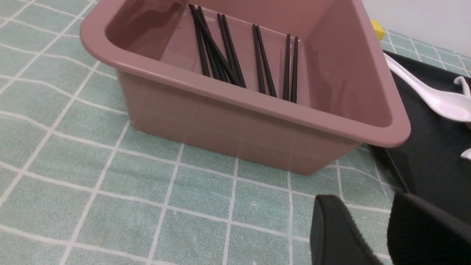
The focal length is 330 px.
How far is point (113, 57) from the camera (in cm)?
19.1
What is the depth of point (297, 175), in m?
0.292
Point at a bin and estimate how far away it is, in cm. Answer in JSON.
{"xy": [236, 99], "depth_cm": 20.0}
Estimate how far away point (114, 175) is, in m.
0.242
